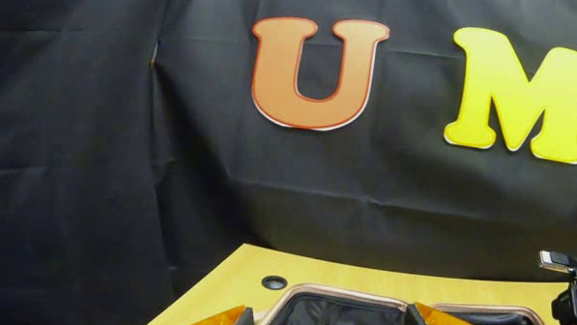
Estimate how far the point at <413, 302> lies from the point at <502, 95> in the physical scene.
About 19.7 in.

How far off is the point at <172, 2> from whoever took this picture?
About 25.8 in.

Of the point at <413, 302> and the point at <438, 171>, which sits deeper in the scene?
That would be the point at <438, 171>.

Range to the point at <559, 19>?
Roughly 16.2 in from the viewpoint.

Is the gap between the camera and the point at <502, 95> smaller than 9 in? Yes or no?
no

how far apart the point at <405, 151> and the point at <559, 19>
Best guess: 20.8 in.

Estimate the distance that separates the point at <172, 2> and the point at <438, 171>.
Best guess: 31.0 in.

